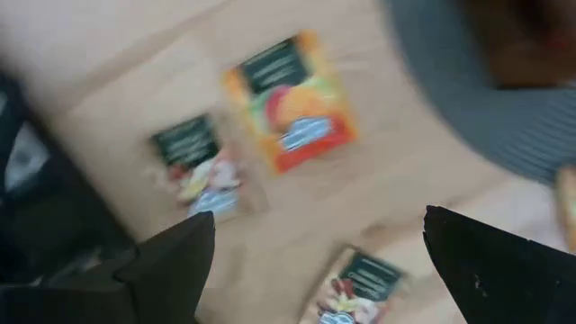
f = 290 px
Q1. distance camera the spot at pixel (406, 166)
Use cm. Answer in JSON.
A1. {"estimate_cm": 20.6}

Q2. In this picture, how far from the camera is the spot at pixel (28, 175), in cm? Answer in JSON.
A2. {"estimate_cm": 17.8}

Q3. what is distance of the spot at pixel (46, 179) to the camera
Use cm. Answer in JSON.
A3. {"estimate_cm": 17.9}

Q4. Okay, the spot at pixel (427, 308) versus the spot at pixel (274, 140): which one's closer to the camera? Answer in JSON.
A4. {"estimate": "spot at pixel (274, 140)"}

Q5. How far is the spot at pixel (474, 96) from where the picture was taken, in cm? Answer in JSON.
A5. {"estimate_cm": 19.6}

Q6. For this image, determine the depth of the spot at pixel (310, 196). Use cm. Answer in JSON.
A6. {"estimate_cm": 21.0}

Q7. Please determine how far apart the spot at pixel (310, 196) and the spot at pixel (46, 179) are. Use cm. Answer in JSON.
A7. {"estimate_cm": 16.9}

